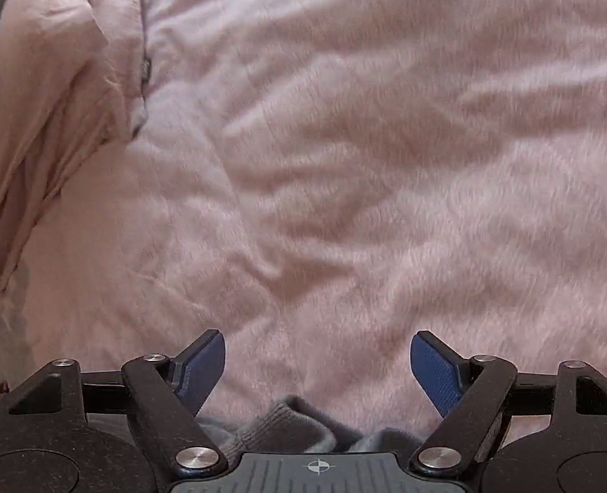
Operator: Is pixel (x=221, y=320) less than 60 centimeters from the camera? Answer yes or no.
Robot: yes
Operator: What's the 3D distance pixel (x=331, y=352) to pixel (x=89, y=232) in centimeters?
Robot: about 37.6 centimeters
Operator: What's the z-distance of pixel (x=331, y=352) from the camera in centimeters?
Robot: about 26.5 centimeters
Operator: does pixel (x=53, y=397) sit further than 10 centimeters away from the lens
Answer yes or no.
Robot: no
